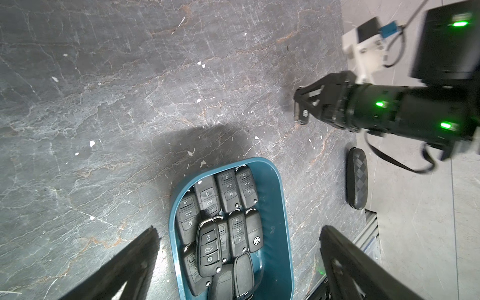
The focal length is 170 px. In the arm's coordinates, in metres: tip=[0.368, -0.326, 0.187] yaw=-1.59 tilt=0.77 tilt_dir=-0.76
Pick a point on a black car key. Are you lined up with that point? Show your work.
Black car key: at (209, 250)
Going straight down, the gripper lands at: (174, 190)
Offset right in the image ~ 0.038 m
Offset up in the image ~ -0.072 m
Image right, in the arm's axes = (cos(yaw), sin(yaw)) = (cos(-1.59), sin(-1.59)) = (-0.019, -1.000)
Image up, in the arm's axes = (-sin(yaw), cos(yaw)) = (1.000, -0.019)
Move = offset right * image right + offset up * image up = 0.038 * (-0.019, -1.000) + (-0.072) * (1.000, -0.019) = (-0.073, -0.037) m
Goal = tip + move = (0.368, -0.326) + (-0.073, -0.037) = (0.295, -0.363) m
Distance to move = sqrt((-0.073)**2 + (-0.037)**2) = 0.082 m
Lined up (within 0.02 m)? 0.082 >= 0.02, so no
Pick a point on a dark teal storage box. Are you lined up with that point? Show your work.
Dark teal storage box: at (272, 258)
Going straight down, the gripper lands at: (174, 190)
Offset right in the image ~ 0.162 m
Offset up in the image ~ -0.124 m
Image right, in the arm's axes = (cos(yaw), sin(yaw)) = (cos(-1.59), sin(-1.59)) = (-0.019, -1.000)
Image up, in the arm's axes = (-sin(yaw), cos(yaw)) = (1.000, -0.019)
Move = offset right * image right + offset up * image up = 0.162 * (-0.019, -1.000) + (-0.124) * (1.000, -0.019) = (-0.127, -0.160) m
Goal = tip + move = (0.368, -0.326) + (-0.127, -0.160) = (0.241, -0.486) m
Distance to move = sqrt((-0.127)**2 + (-0.160)**2) = 0.204 m
Lined up (within 0.02 m)? 0.204 >= 0.02, so no
